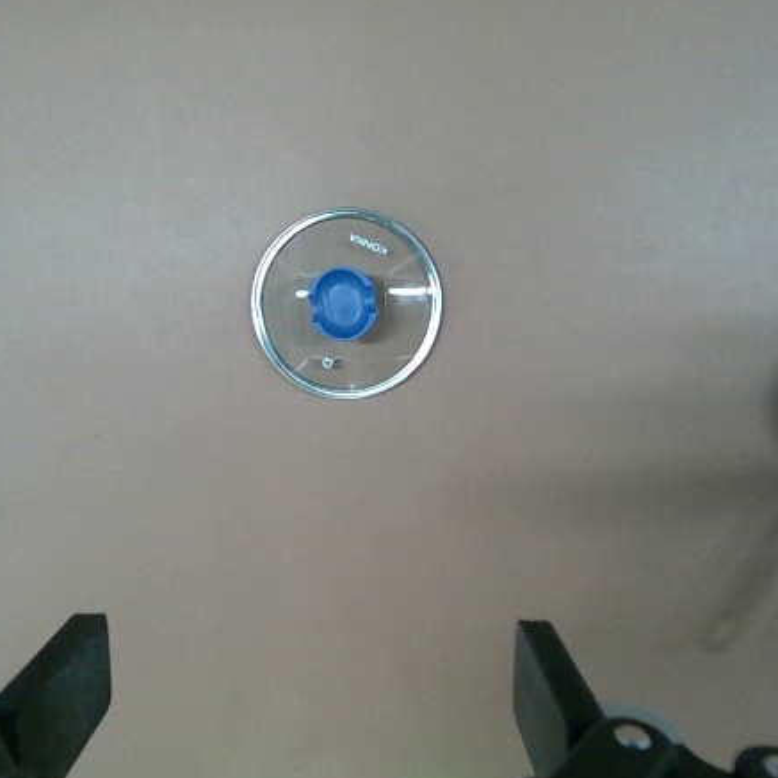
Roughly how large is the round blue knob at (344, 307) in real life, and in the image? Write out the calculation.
Actual span: about 5.9 cm
Endpoints: (344, 267), (344, 339)
Span in pixels = 339 - 267 = 72 px
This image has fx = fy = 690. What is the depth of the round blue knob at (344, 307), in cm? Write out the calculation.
Distance from the camera = focal length * actual span / span in pixels = 690 * 5.9 / 72 = 56.5 cm
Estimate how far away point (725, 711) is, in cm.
66.9
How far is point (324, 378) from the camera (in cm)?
64.8
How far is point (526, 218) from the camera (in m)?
0.617
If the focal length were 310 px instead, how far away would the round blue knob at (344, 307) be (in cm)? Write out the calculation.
Distance from the camera = focal length * actual span / span in pixels = 310 * 5.9 / 72 = 25.4 cm
